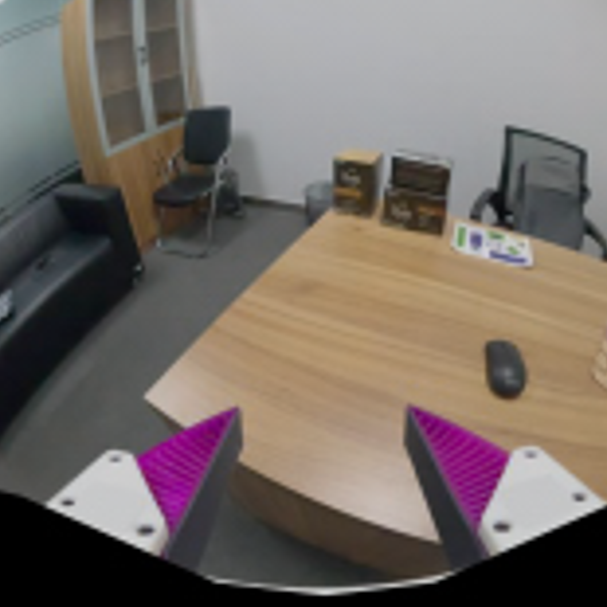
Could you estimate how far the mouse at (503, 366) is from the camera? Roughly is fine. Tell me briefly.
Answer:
432 mm.
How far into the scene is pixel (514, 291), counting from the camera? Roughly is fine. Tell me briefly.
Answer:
Approximately 587 mm.
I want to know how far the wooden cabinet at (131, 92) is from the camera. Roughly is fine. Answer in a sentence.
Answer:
I'd say 1506 mm.
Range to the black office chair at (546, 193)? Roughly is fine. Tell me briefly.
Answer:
1059 mm, roughly.
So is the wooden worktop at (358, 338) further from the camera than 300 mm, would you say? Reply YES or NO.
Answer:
YES
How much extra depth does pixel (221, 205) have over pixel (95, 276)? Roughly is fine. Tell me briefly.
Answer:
887 mm.
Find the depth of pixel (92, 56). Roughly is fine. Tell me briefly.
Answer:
1123 mm, roughly.
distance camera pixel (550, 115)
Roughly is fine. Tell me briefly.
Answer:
Close to 1204 mm.
